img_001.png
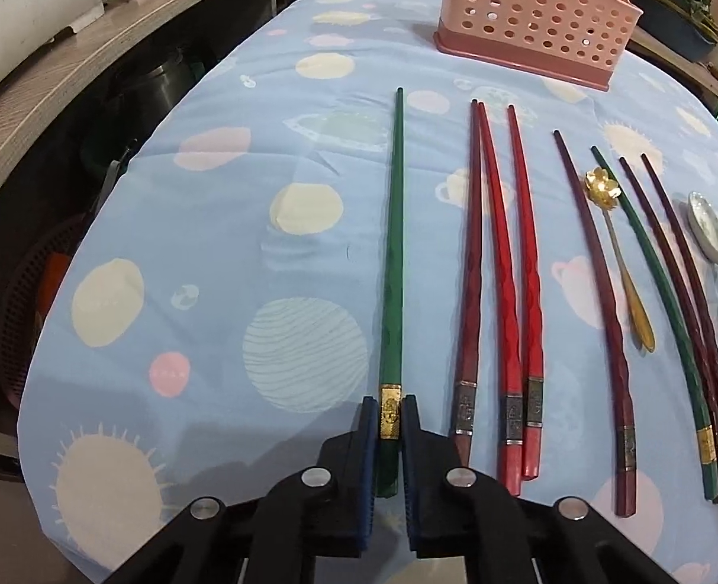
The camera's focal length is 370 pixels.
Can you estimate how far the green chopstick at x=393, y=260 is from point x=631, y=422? Around 12.9 centimetres
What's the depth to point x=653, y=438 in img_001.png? Around 11.5 centimetres
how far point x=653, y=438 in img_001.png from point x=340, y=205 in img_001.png Around 18.7 centimetres
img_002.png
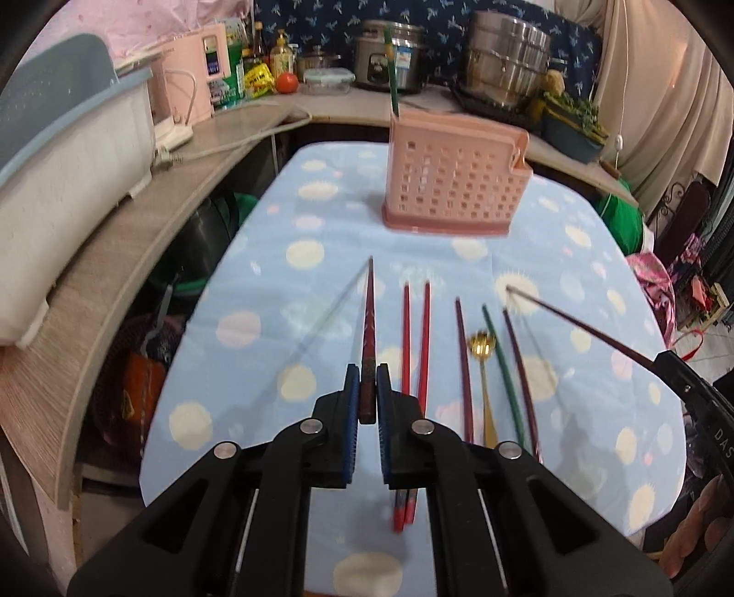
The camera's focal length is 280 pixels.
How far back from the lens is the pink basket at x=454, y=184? Around 30.6 centimetres
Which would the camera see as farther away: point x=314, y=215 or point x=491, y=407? Point x=314, y=215
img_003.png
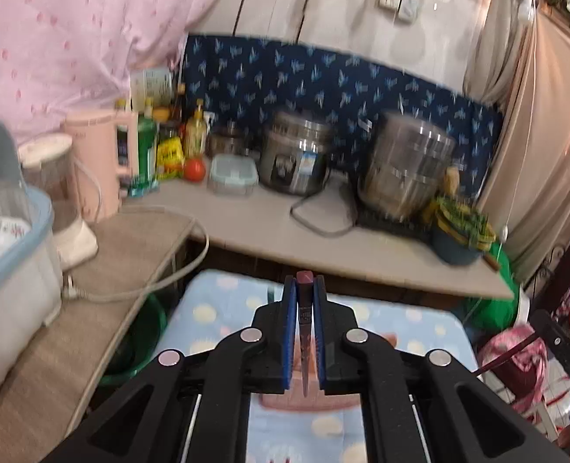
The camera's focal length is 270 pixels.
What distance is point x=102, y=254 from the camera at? Around 46.5 centimetres
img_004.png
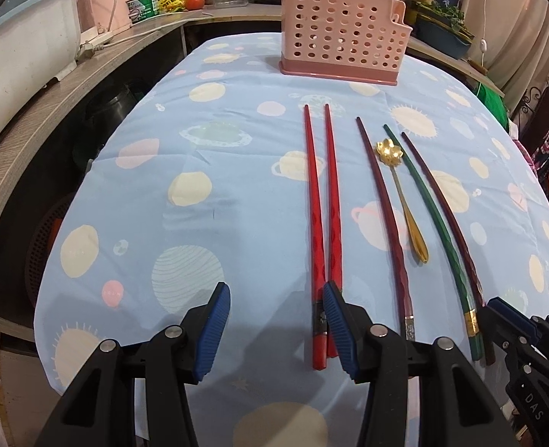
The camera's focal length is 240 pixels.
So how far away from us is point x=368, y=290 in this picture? Around 13.4 centimetres
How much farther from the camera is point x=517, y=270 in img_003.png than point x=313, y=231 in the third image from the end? 68.5 centimetres
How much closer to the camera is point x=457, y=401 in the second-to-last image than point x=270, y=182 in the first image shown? 13.8 centimetres
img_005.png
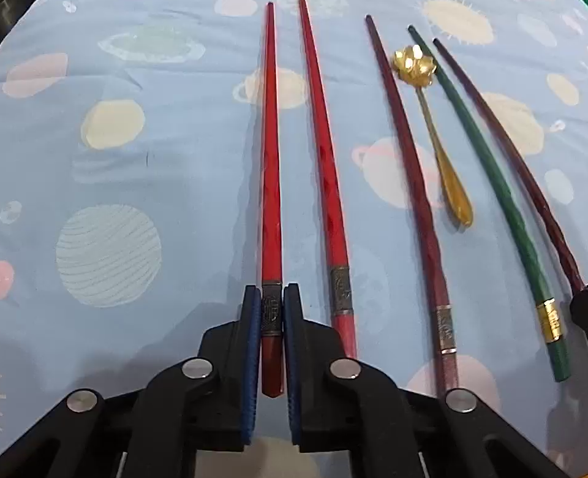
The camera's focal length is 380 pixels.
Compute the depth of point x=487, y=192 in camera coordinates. Around 17.6 centimetres
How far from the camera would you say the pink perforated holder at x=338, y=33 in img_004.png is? Around 22.2 centimetres
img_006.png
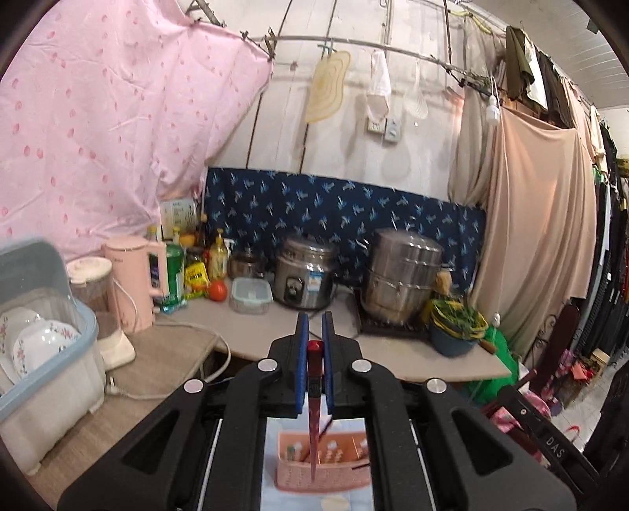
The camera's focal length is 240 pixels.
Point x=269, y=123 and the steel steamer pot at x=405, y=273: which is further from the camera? Point x=269, y=123
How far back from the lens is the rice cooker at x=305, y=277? Around 87.6 centimetres
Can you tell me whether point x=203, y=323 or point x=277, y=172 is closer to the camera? Point x=203, y=323
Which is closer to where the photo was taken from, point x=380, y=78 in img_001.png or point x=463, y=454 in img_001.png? Point x=463, y=454 in img_001.png
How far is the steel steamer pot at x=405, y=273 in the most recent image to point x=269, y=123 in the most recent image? Around 99.1 centimetres
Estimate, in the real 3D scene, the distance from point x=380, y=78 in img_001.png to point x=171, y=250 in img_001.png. Around 18.8 centimetres
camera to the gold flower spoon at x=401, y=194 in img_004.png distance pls Around 17.4 centimetres
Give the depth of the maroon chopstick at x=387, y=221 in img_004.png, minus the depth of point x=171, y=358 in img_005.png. 2.8 centimetres
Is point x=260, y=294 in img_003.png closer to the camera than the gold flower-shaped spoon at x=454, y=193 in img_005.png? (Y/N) N
